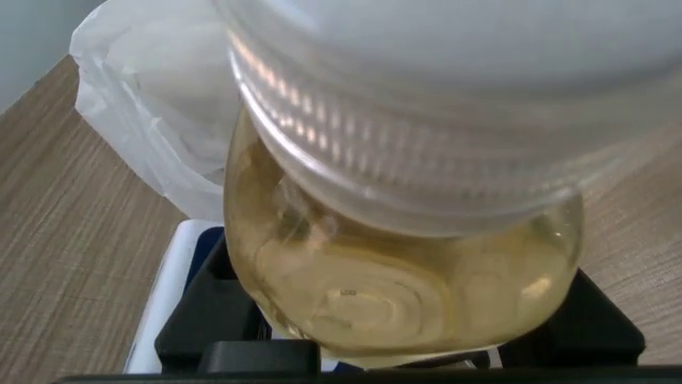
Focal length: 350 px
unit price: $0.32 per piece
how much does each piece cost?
each piece costs $0.32.
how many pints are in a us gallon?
8 pints
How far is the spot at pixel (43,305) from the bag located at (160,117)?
11.8 cm
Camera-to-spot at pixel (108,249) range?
20.4 cm
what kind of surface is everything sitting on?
it's a brown surface with a wood-grain look.
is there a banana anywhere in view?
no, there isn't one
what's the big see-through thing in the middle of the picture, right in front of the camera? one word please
jar
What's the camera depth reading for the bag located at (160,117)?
21.7 cm
